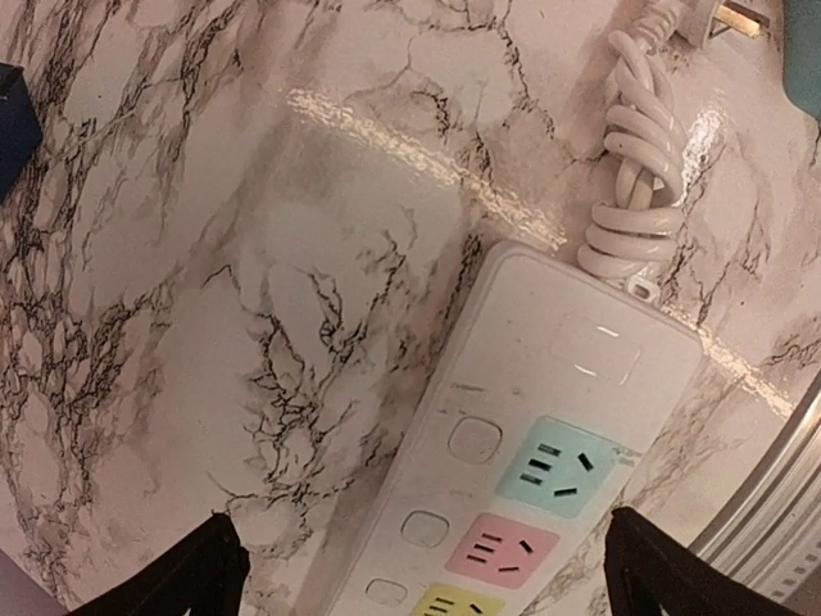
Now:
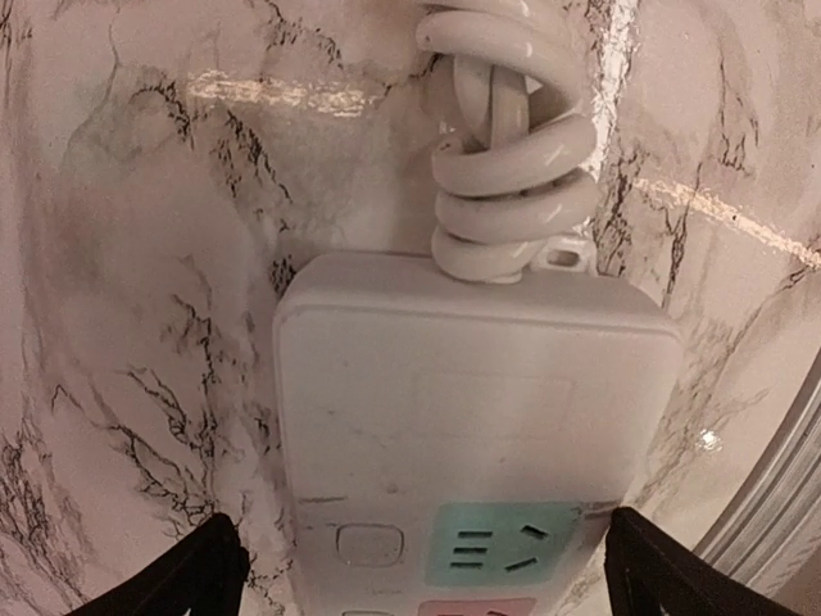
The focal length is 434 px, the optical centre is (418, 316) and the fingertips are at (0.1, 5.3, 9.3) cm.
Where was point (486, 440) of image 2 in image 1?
[584, 373]
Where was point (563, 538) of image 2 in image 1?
[601, 474]
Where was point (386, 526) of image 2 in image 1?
[495, 425]
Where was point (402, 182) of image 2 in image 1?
[563, 218]
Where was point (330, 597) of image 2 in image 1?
[413, 489]
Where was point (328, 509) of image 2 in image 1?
[467, 398]
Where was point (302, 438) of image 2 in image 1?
[481, 334]
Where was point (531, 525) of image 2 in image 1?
[586, 454]
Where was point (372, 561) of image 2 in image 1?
[469, 456]
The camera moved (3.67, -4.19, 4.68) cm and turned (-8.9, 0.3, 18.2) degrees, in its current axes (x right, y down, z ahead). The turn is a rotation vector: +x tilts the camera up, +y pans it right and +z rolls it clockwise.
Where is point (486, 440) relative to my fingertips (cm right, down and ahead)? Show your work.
In image 1: (584, 373)
Lens distortion: small
With the camera's turn undone = (584, 373) rotated by (8.9, -0.3, -18.2) degrees = (580, 252)
Disparity in y = 252 − 440 = -188 px
Pixels from centre = 252 − 316 = -64 px
Depth = (focal length × move down − pixels from centre × move ahead) / disparity = (434 × (-4.19) − (-64) × 4.68) / (-188) = (-1818.46 − (-299.52)) / (-188) = -1518.94 / (-188) = 8.1 cm
Right of the camera = (x − centre x) × depth / focal length = (486 − 418) × 8.1 / 434 = 1.3 cm
Down from the camera = (y − centre y) × depth / focal length = (440 − 316) × 8.1 / 434 = 2.3 cm
From the fingertips = (right, down, depth) − fingertips = (1.3, 2.3, 8.1) − (0.1, 5.3, 9.3) = (1.2, -3.0, -1.2) cm
Between the fingers? no
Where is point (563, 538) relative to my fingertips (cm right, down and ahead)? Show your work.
In image 1: (601, 474)
Lens distortion: too large to triangulate
Depth by eye ≈ 9.1 cm
Right of the camera ≈ 3.5 cm
Down from the camera ≈ 5.3 cm
From the fingertips = (right, down, depth) − fingertips = (3.5, 5.3, 9.1) − (0.1, 5.3, 9.3) = (3.4, 0.0, -0.2) cm
Between the fingers? maybe
